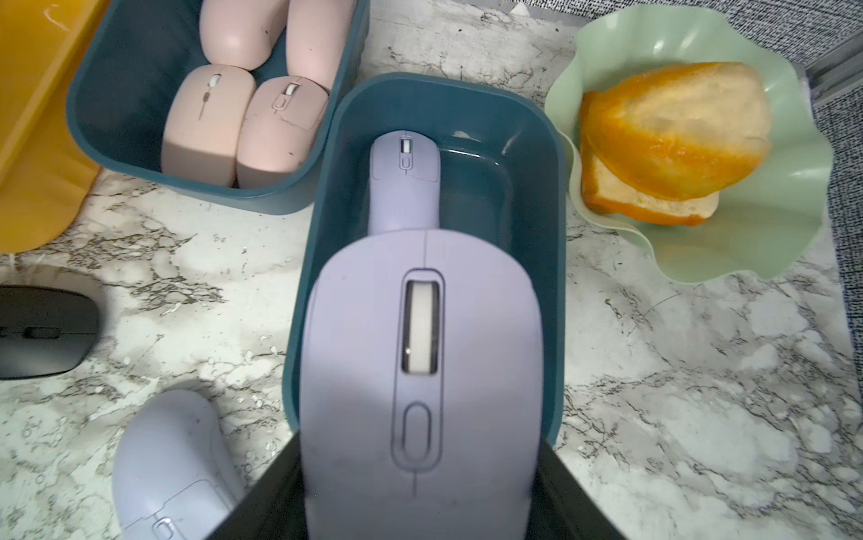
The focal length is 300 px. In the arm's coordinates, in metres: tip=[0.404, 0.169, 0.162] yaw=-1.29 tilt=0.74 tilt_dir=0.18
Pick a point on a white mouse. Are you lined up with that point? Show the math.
White mouse: at (175, 479)
Spot straight below the gripper: (423, 436)
Gap right in the image ≈ -0.139 m
Gap up in the image ≈ -0.047 m
Image right, in the arm's axes = (cos(yaw), sin(yaw)) = (cos(-1.29), sin(-1.29)) = (0.277, -0.961)
Image up, in the arm's axes = (-sin(yaw), cos(yaw)) = (0.961, 0.277)
Move = gap right × image right + gap up × image up = -0.139 × (0.277, -0.961) + (-0.047) × (0.961, 0.277) = (-0.084, 0.121) m
Goal = tip + move = (0.404, 0.169) + (-0.084, 0.121) = (0.320, 0.290) m
Distance to move = √((-0.084)² + 0.121²) = 0.147 m
Lined up (within 0.02 m)? 0.147 ≥ 0.02, so no
